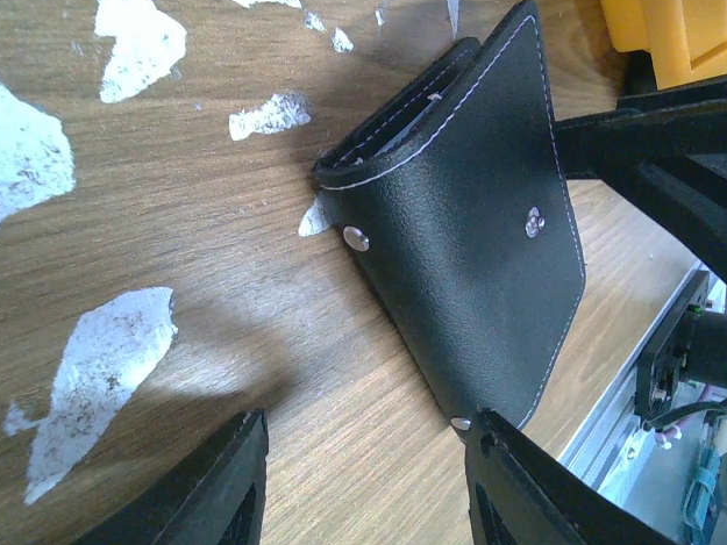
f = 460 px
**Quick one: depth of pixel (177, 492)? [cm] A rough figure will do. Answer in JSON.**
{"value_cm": 6}

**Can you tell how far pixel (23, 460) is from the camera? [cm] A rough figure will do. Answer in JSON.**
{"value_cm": 7}

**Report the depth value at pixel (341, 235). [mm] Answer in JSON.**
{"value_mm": 107}

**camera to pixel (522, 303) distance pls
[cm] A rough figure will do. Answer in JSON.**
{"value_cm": 14}

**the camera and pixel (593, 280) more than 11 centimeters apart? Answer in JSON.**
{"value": true}

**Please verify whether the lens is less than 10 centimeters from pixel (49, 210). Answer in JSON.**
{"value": true}

